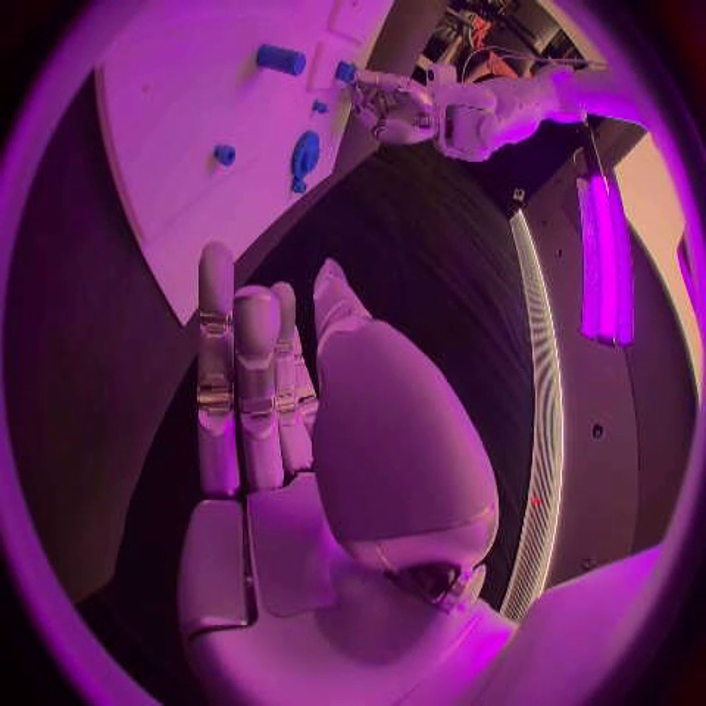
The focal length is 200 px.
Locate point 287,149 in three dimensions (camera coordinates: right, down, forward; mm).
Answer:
(-77, -207, 193)

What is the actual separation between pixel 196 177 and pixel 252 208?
10.4 centimetres

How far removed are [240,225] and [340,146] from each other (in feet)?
0.936

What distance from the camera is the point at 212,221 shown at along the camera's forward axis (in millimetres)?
152

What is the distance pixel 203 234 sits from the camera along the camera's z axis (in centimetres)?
15.0

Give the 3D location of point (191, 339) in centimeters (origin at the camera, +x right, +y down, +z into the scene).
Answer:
(-21.6, -1.4, 22.2)

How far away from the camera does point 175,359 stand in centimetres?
20.1

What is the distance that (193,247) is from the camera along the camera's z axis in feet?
0.474

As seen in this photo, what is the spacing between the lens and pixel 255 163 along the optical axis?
161mm

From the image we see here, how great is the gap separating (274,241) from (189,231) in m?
0.209

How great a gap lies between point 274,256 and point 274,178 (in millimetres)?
136

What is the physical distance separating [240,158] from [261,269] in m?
0.190

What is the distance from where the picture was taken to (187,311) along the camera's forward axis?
0.180m

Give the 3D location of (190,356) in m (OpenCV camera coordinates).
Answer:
(-0.229, 0.005, 0.232)

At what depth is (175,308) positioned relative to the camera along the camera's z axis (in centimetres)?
15.7

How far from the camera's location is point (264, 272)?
12.59 inches

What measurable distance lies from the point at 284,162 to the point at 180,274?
0.173 meters

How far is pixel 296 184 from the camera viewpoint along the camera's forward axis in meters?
0.250
